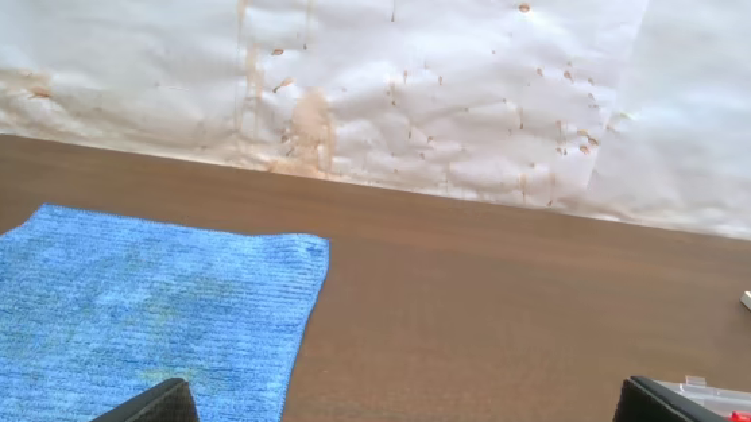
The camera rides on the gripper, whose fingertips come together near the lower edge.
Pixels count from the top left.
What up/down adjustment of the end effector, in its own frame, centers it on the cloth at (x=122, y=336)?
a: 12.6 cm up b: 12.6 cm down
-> b
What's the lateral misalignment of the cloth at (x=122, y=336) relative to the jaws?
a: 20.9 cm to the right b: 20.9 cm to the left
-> b
